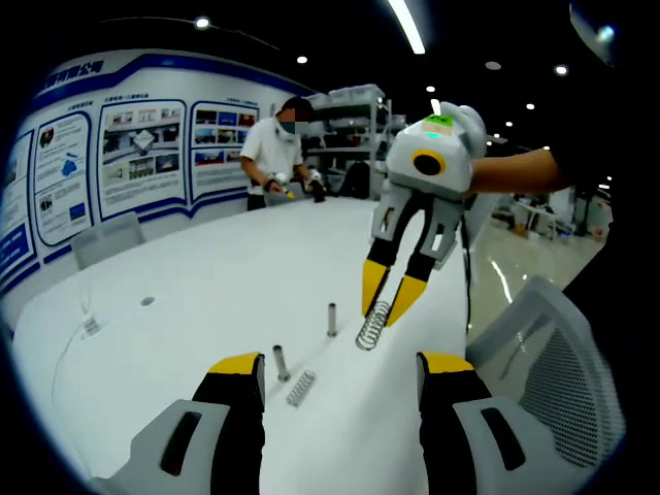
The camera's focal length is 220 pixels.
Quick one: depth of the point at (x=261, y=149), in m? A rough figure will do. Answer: 1.28m
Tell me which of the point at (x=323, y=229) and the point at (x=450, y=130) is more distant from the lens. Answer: The point at (x=323, y=229)
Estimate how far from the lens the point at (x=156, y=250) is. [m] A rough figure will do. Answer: 0.64m
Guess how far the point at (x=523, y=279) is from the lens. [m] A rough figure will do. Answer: 1.91m
